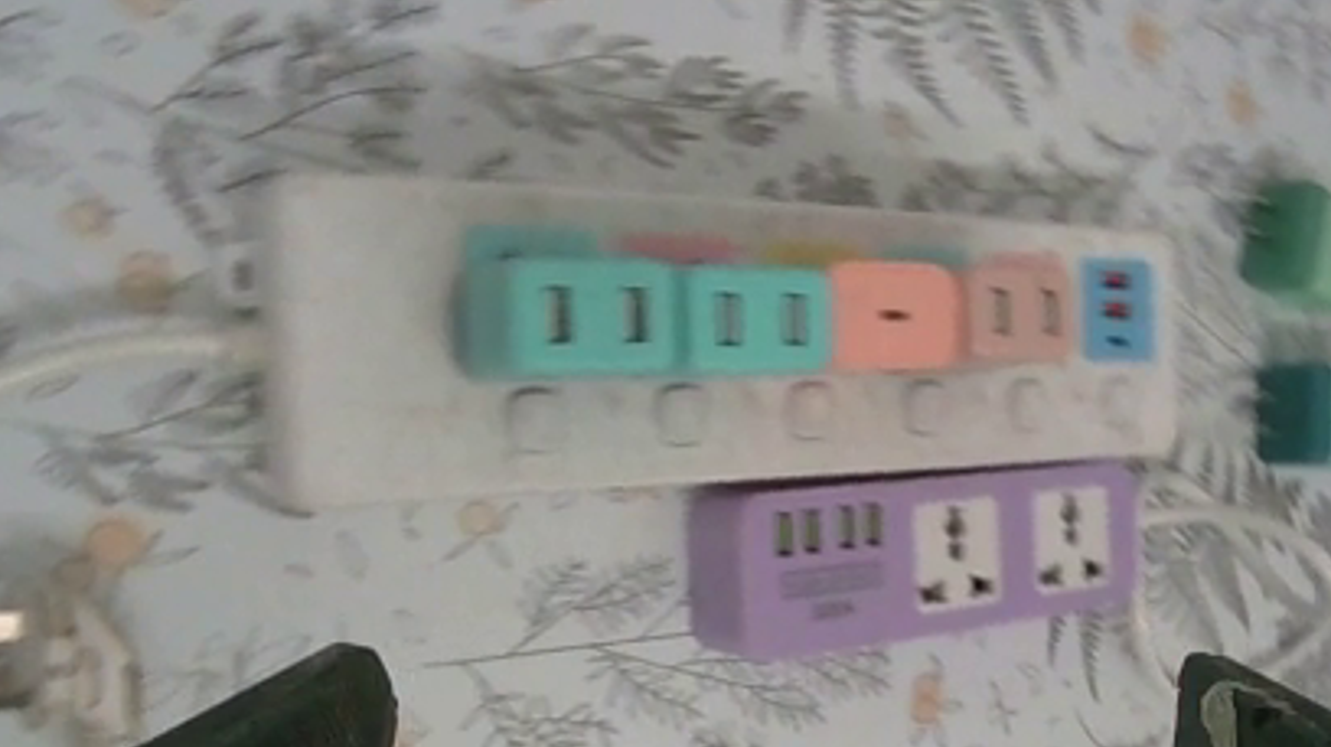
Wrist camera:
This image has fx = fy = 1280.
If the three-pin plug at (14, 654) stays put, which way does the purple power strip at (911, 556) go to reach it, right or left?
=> left
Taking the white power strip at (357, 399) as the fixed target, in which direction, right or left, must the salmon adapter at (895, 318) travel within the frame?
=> left
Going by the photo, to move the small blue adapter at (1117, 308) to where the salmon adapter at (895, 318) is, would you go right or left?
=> left
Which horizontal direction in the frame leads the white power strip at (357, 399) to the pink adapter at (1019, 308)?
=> right
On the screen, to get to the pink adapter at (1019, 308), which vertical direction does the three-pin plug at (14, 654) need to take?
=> up
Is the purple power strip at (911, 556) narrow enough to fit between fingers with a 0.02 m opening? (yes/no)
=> no
